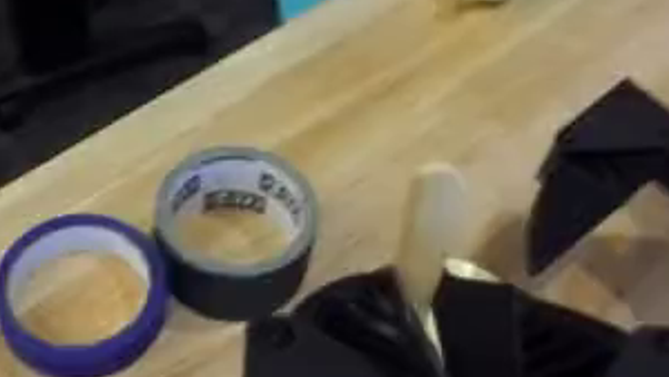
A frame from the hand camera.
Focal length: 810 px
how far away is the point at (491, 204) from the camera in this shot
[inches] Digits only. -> 21.6
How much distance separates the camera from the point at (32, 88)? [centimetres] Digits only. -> 165.3
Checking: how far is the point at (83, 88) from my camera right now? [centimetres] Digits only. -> 176.1
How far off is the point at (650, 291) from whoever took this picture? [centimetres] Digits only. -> 52.4
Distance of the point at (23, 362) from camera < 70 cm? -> yep
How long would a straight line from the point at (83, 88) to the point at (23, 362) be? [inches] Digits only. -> 56.3
